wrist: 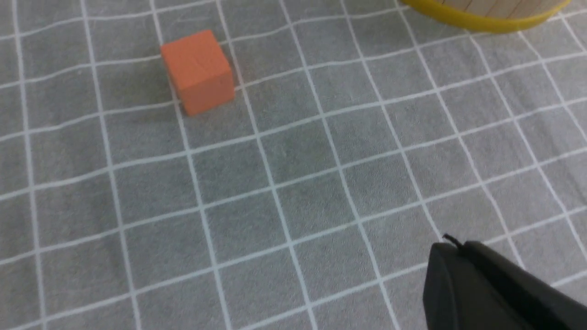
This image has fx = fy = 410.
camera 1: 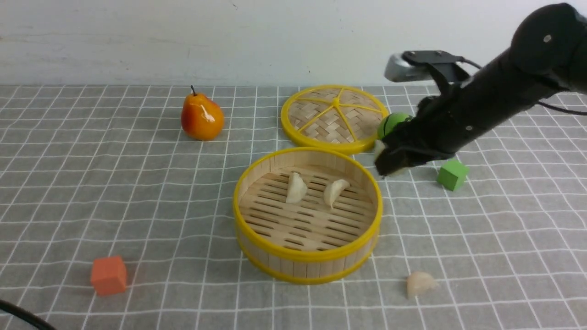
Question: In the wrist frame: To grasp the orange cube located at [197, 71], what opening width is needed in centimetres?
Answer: 3.8 centimetres

